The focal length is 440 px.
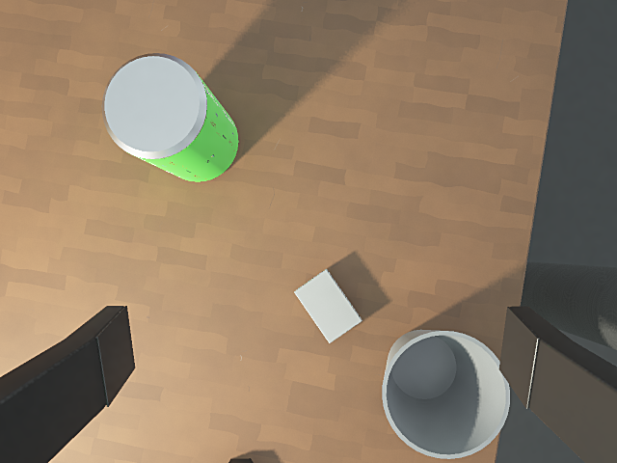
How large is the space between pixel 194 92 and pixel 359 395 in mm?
287

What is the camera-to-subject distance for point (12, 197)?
1.358ft

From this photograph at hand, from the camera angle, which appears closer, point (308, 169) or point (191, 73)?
point (191, 73)

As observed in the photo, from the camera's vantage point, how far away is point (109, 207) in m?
0.41

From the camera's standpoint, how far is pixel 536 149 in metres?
0.39

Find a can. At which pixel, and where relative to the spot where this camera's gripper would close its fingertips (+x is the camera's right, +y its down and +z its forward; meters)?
(169,118), offset (-0.097, -0.107, 0.171)

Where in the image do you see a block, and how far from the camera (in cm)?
(328,306), 37.6 cm

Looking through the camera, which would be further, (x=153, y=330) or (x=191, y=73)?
(x=153, y=330)

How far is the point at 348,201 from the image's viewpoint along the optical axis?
39.7cm

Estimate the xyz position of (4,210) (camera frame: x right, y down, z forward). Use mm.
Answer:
(-289, -20, 414)

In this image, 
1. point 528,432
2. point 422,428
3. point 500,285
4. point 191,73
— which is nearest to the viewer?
point 191,73

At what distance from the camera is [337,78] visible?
0.40m

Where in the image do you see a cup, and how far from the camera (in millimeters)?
(444, 393), 381 millimeters

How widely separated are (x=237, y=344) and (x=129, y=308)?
10.6 centimetres

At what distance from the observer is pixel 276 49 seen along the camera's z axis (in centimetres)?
40.6

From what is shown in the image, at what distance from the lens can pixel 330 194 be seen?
398 mm

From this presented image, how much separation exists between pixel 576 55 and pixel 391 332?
93.9 centimetres

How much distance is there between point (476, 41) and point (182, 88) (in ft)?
0.89

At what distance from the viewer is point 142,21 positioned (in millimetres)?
414

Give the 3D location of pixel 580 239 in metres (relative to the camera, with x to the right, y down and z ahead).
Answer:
(0.607, 0.018, 0.972)
